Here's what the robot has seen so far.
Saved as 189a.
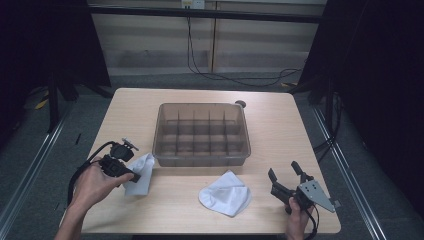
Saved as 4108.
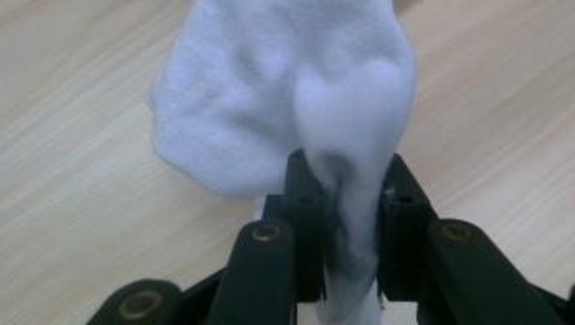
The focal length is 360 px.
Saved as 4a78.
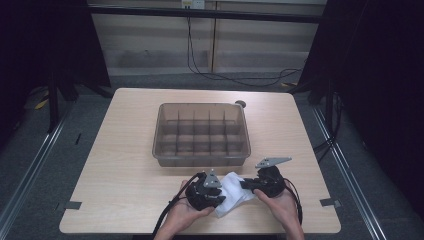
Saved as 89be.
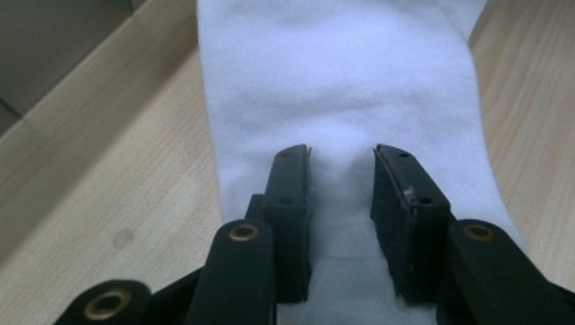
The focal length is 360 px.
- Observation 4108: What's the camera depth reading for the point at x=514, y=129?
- 17.3 centimeters or so.
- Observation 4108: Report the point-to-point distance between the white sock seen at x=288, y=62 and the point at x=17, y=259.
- Approximately 15.0 centimeters.
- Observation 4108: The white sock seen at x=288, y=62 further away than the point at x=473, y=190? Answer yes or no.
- no
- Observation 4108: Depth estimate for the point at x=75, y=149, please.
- That's 15.8 centimeters.
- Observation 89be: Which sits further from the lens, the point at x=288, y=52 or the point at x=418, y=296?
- The point at x=288, y=52, by depth.
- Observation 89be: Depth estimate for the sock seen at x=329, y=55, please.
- Looks like 11.4 centimeters.
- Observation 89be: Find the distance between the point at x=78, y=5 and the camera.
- It's about 12.5 centimeters away.
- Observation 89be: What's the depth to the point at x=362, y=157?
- Approximately 10.6 centimeters.
